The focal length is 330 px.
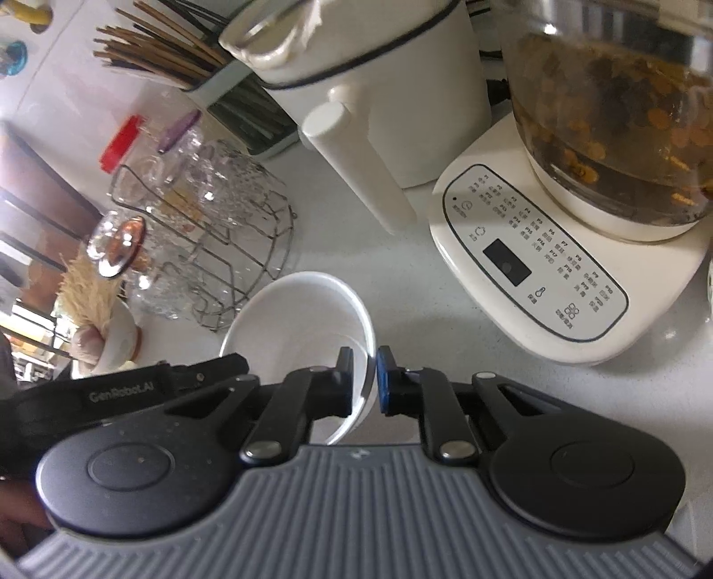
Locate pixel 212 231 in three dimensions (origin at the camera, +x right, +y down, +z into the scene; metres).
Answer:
(-0.127, -0.036, 0.262)

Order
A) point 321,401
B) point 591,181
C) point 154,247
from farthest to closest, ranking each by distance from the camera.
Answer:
point 154,247, point 591,181, point 321,401

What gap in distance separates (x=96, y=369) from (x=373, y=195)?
0.408 meters

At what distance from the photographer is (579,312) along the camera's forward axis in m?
0.147

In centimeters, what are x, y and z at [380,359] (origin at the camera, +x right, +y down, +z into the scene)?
(0.7, 3.1, 11.8)

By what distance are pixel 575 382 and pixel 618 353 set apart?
0.039 m

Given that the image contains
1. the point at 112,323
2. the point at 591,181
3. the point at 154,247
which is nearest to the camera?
the point at 591,181

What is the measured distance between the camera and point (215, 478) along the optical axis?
0.044 metres

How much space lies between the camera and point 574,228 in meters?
0.163

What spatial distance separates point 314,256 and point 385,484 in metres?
0.255

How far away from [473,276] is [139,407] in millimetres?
188

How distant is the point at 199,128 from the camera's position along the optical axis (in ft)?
0.723

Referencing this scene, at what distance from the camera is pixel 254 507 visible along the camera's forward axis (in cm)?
3.9

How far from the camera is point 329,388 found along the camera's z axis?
95mm

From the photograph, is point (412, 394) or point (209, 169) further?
point (209, 169)

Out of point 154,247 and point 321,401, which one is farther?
point 154,247

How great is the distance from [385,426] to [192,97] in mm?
369

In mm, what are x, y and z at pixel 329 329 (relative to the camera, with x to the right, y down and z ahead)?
(-18, 31, 181)

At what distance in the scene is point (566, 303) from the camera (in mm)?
152

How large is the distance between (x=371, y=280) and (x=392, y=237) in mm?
39

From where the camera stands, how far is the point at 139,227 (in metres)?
0.213

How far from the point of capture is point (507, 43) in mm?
123

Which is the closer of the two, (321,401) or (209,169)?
(321,401)
